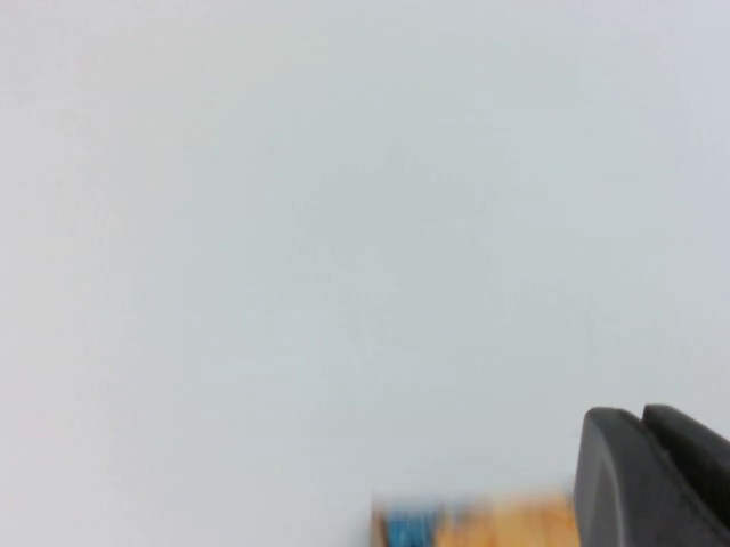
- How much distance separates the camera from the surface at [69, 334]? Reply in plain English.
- The camera is 53.0 centimeters from the surface at [69, 334].
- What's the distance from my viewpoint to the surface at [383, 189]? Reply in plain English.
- Close to 53.3 centimeters.
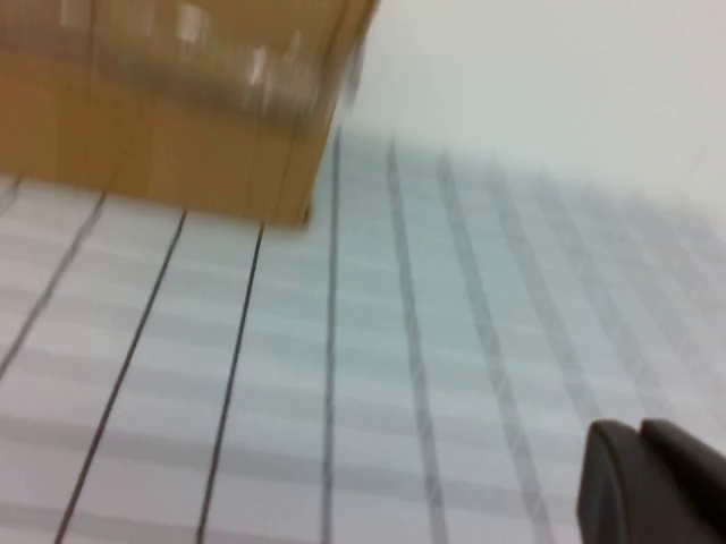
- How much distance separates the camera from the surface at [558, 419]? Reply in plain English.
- The camera is 37.7 centimeters from the surface at [558, 419].
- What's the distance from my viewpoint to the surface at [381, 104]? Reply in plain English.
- Close to 59.3 centimeters.
